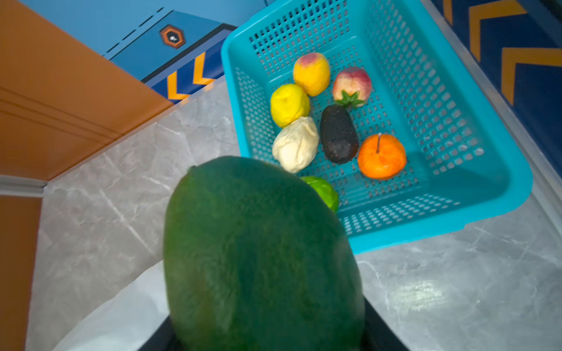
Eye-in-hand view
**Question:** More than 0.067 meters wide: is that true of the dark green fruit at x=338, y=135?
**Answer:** no

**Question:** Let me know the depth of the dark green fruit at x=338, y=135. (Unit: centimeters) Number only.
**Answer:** 28.2

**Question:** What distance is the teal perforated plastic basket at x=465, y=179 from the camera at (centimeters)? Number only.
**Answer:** 21.4

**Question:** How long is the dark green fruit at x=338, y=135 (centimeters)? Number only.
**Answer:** 8.7

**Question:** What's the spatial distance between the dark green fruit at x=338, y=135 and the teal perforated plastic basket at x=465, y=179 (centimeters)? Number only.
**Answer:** 14.6

